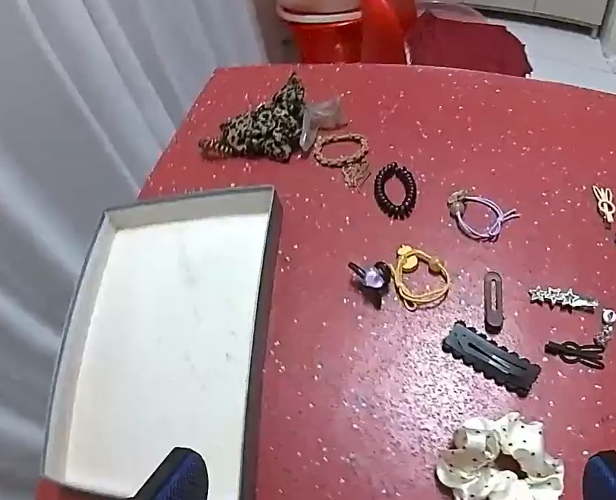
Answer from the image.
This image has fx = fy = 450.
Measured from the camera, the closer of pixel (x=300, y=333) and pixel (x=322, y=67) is pixel (x=300, y=333).
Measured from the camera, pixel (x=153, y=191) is 19.8 inches away.
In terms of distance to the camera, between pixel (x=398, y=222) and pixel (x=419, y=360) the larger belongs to pixel (x=398, y=222).
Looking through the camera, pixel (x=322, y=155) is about 18.8 inches away.
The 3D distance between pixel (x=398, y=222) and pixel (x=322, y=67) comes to 11.4 inches.
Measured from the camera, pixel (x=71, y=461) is 13.4 inches away.
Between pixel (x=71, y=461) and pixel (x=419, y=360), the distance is 12.9 inches.
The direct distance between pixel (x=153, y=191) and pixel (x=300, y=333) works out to 10.3 inches.
